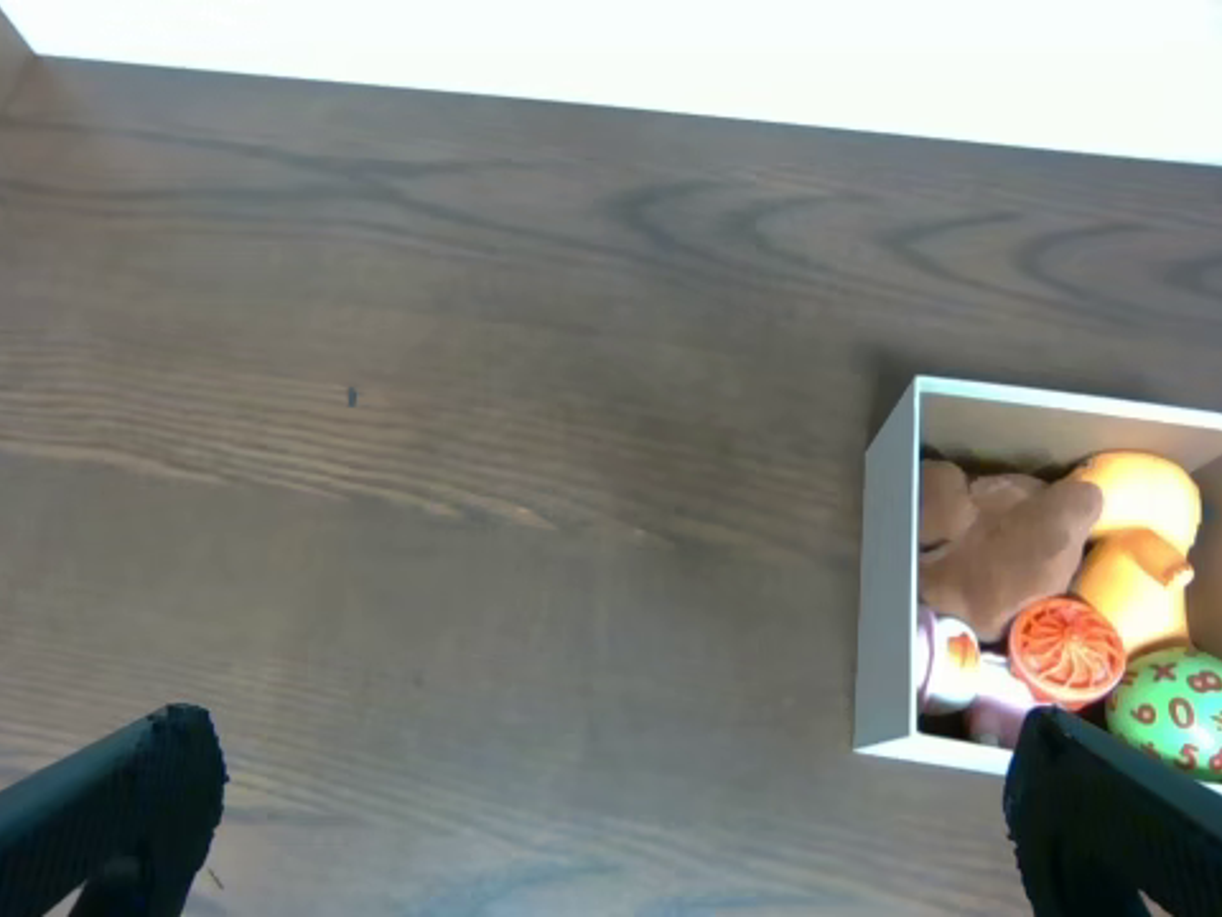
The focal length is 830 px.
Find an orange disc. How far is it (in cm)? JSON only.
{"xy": [1065, 645], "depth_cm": 40.3}
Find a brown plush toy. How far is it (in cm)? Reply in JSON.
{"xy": [1004, 533], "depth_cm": 42.2}
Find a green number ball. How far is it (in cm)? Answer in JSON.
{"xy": [1190, 711], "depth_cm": 37.2}
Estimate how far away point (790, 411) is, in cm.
54.4
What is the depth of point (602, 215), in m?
0.610
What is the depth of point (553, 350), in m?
0.567
